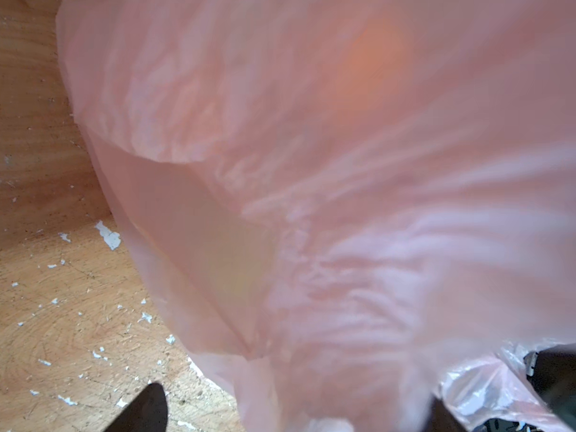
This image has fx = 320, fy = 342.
(1) Range to the surface at (x=20, y=49)? Answer in a sentence.
Solution: I'd estimate 197 mm.
(2) Say whether the surface at (x=203, y=412) is located less than 500 mm from the camera that shot this. Return a boolean.
Solution: true
(3) How far into the scene is the surface at (x=77, y=187), counting from the camera? Tell me briefly.
Solution: 207 mm.
(4) Camera-wise, the surface at (x=435, y=420) or the surface at (x=190, y=356), which is closer? Tell me briefly.
Solution: the surface at (x=435, y=420)
(5) Camera distance of the surface at (x=32, y=283)? Answer in a sentence.
Solution: It's roughly 194 mm from the lens.
